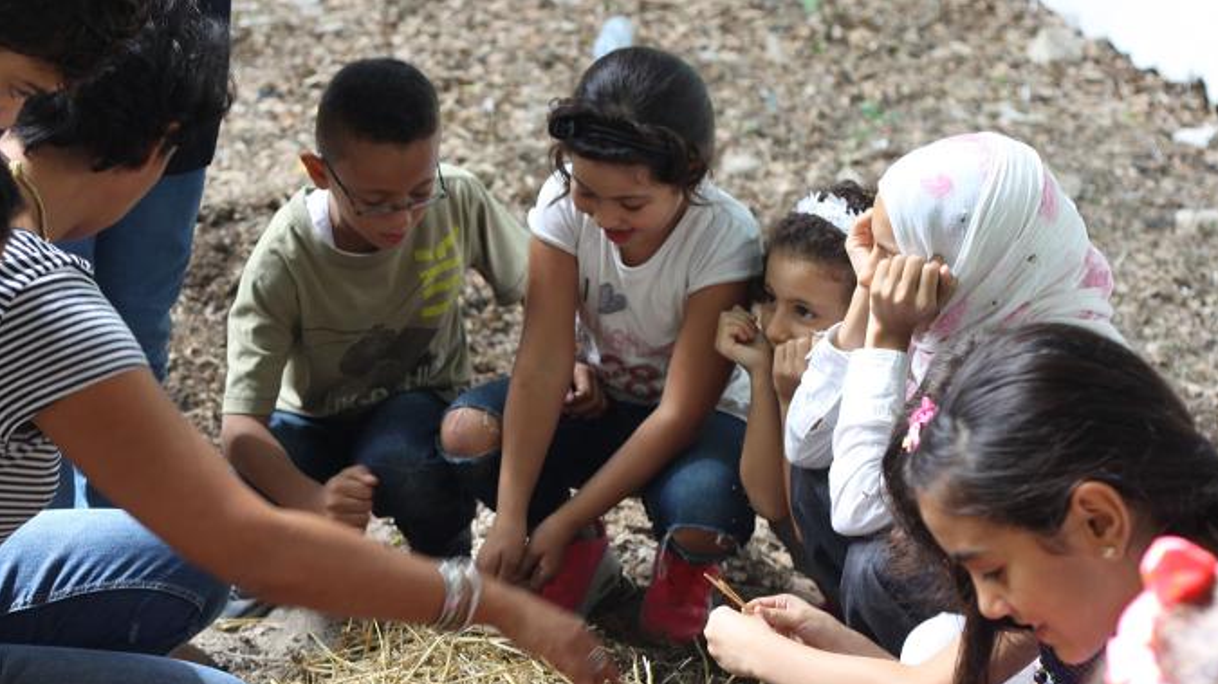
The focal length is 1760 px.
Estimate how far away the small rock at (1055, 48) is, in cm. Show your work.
Edges: (1025, 51), (1086, 42)
Physical span ≈ 22.7 cm
Span in the image = √((1086 − 1025)² + (51 − 42)²) = 62 px
Depth = focal length × physical span / span in the image = 1760 × 22.7 / 62 = 644.4 cm
